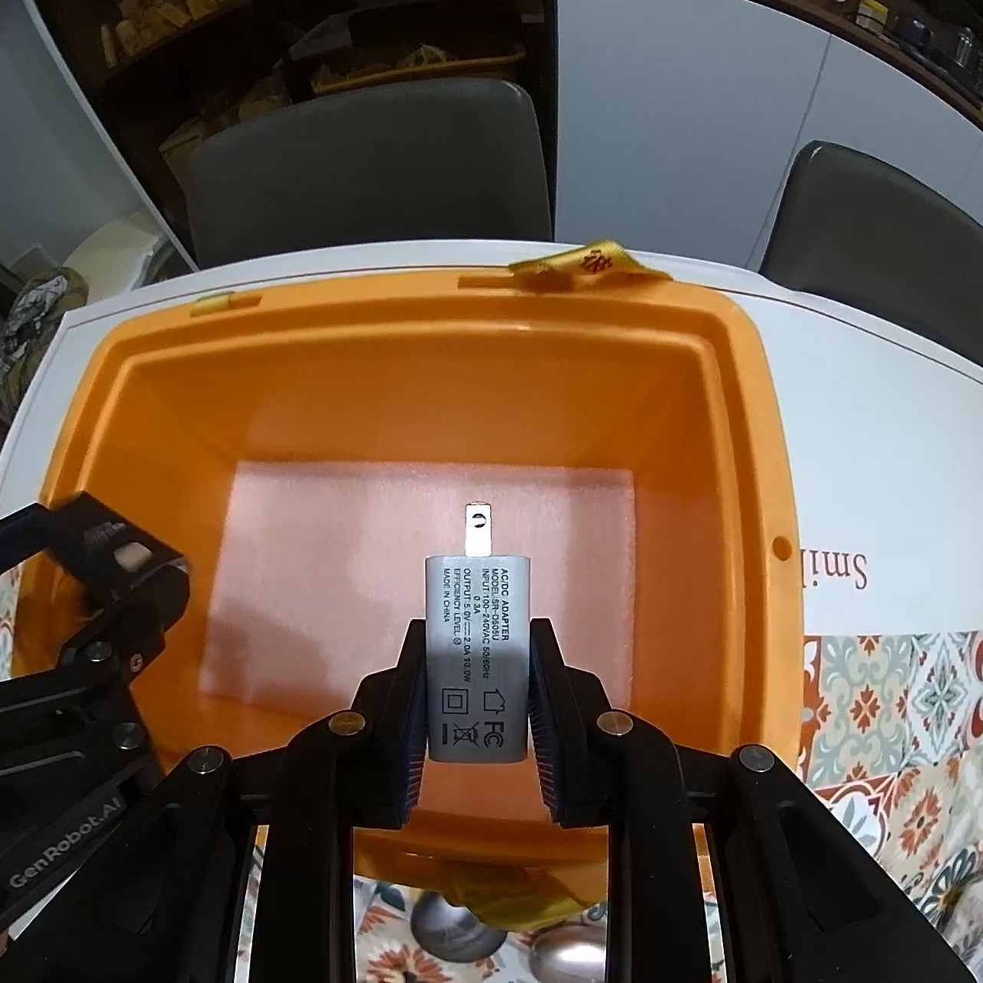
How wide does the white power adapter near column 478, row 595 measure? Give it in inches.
Best guess: 0.8 in.
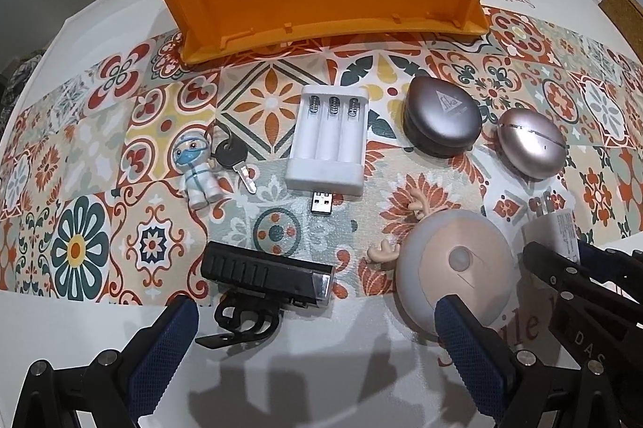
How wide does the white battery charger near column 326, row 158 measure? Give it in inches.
Best guess: 1.9 in.
